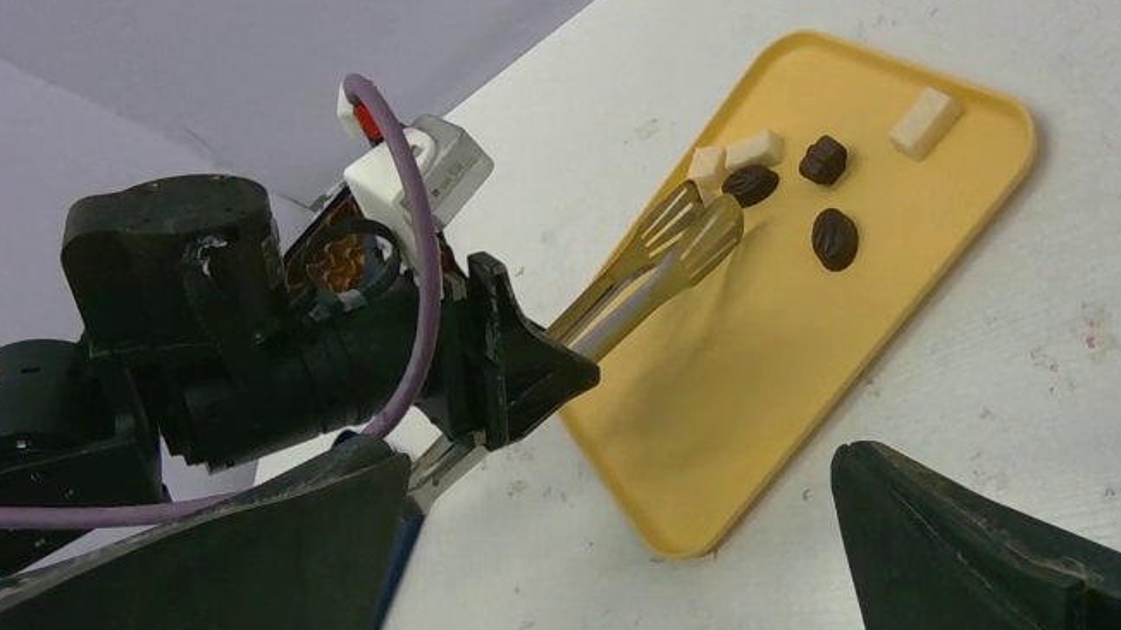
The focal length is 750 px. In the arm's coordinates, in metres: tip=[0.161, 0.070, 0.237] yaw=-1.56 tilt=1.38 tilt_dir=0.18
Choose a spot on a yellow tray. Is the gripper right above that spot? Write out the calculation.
Yellow tray: pixel (724, 379)
Going straight down, the gripper lands at: (991, 589)
Offset right in the image ≈ -0.128 m
Offset up in the image ≈ 0.135 m
Image right, in the arm's axes = (cos(yaw), sin(yaw)) = (cos(-1.56), sin(-1.56)) = (0.011, -1.000)
Image up, in the arm's axes = (-sin(yaw), cos(yaw)) = (1.000, 0.011)
Move = offset right × image right + offset up × image up = -0.128 × (0.011, -1.000) + 0.135 × (1.000, 0.011) = (0.134, 0.129) m
Goal = tip + move = (0.161, 0.070) + (0.134, 0.129) = (0.295, 0.199) m
Distance to move = √(0.134² + 0.129²) = 0.186 m
Lined up (within 0.02 m)? 0.186 ≥ 0.02, so no
